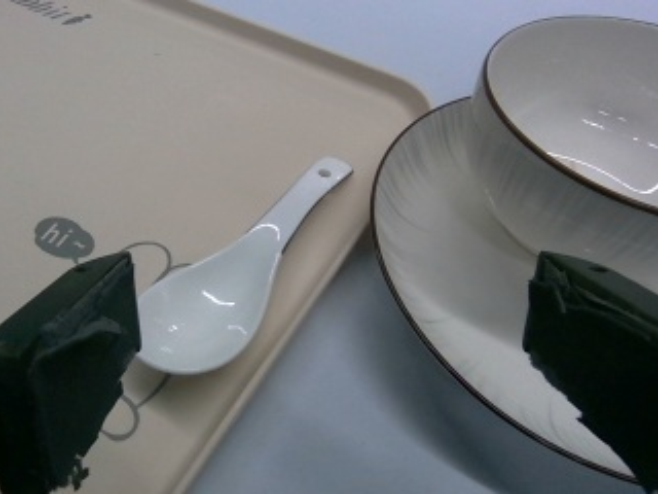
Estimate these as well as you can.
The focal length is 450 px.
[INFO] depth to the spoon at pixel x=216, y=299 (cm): 17
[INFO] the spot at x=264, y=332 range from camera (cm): 18
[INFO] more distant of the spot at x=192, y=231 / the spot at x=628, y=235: spot at x=192, y=231
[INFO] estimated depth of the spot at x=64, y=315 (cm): 6
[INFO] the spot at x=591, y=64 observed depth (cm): 20
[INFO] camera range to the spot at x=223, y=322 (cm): 17
